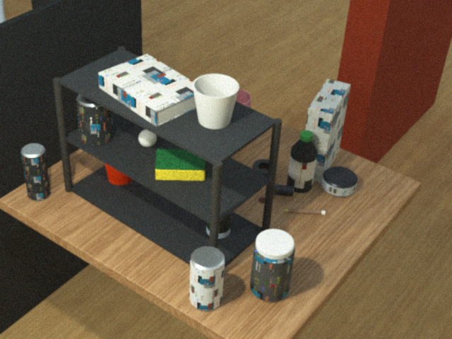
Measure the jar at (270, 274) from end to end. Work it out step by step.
Physical size ~ 15.0 cm
Edges: (268, 301), (276, 228)
Apparent size = sqrt((276 - 268)**2 + (301 - 228)**2) = 73 px
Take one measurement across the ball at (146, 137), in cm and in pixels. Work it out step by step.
Physical size ~ 3.9 cm
Edges: (139, 134), (155, 142)
Apparent size = sqrt((155 - 139)**2 + (142 - 134)**2) = 18 px
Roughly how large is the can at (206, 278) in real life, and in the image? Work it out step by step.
Physical size ~ 13.1 cm
Edges: (206, 310), (207, 246)
Apparent size = sqrt((207 - 206)**2 + (310 - 246)**2) = 64 px
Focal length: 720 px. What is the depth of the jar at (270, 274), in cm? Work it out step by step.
Depth = focal length * physical size / apparent size = 720 * 15.0 / 73 = 147.9 cm
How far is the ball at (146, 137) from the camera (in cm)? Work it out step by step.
Depth = focal length * physical size / apparent size = 720 * 3.9 / 18 = 156.0 cm
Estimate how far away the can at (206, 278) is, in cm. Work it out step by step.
Depth = focal length * physical size / apparent size = 720 * 13.1 / 64 = 147.4 cm
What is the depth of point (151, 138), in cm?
158.5
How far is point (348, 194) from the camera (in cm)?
174.6
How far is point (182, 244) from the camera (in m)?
1.58
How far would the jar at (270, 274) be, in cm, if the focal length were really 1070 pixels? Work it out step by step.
Depth = focal length * physical size / apparent size = 1070 * 15.0 / 73 = 219.9 cm
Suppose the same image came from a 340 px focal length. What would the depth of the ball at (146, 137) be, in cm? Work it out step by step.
Depth = focal length * physical size / apparent size = 340 * 3.9 / 18 = 73.7 cm
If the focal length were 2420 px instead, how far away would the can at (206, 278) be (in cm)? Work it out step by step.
Depth = focal length * physical size / apparent size = 2420 * 13.1 / 64 = 495.3 cm
